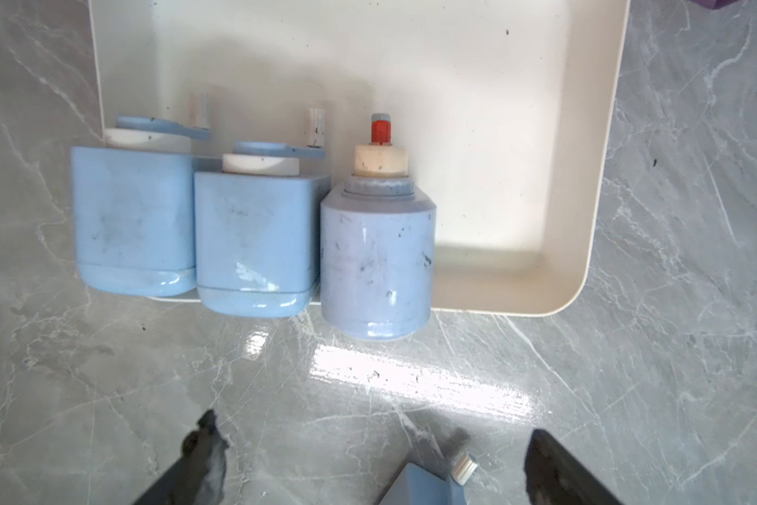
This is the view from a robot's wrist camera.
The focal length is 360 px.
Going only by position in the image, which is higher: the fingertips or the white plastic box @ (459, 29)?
The white plastic box @ (459, 29).
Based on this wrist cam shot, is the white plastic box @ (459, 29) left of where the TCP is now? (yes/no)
No.
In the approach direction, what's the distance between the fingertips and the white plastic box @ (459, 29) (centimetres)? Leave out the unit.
18.6
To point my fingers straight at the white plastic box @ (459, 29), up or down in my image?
up
